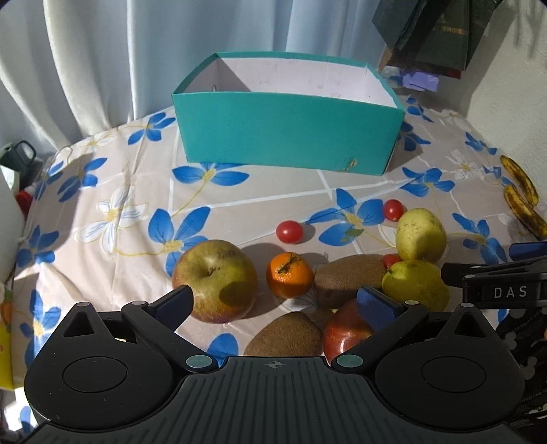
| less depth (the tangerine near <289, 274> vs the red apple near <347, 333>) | red apple |
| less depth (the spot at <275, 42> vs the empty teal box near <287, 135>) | empty teal box near <287, 135> |
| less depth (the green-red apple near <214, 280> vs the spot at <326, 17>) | green-red apple near <214, 280> |
